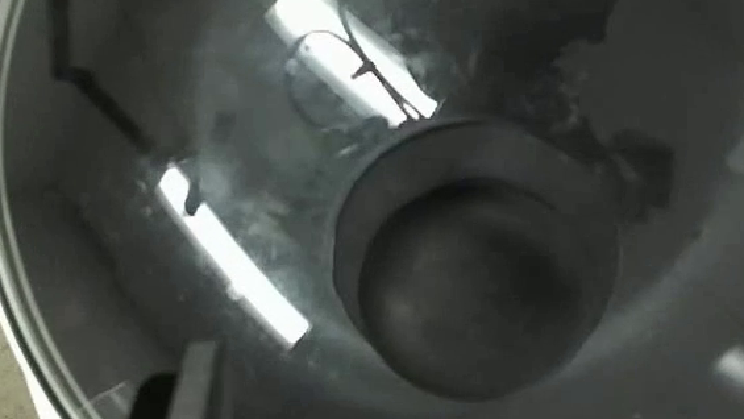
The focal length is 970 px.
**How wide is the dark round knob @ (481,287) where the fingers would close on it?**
Width-wise, the dark round knob @ (481,287) comes in at 4.4 centimetres.

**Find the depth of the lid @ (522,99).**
The depth of the lid @ (522,99) is 29.7 centimetres.

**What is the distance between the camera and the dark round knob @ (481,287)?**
In camera coordinates, the dark round knob @ (481,287) has a depth of 18.0 centimetres.

